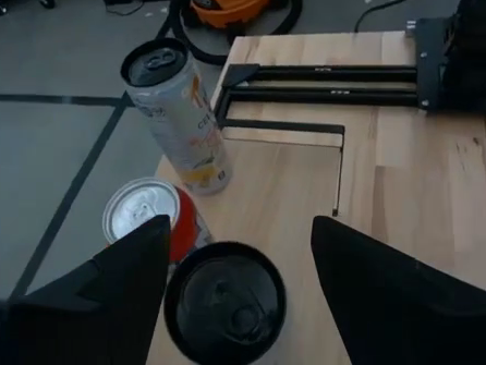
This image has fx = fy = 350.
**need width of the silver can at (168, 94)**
Roughly 5.3 cm

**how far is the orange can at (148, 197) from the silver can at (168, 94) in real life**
Roughly 7.7 cm

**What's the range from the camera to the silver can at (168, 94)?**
Roughly 25.5 cm

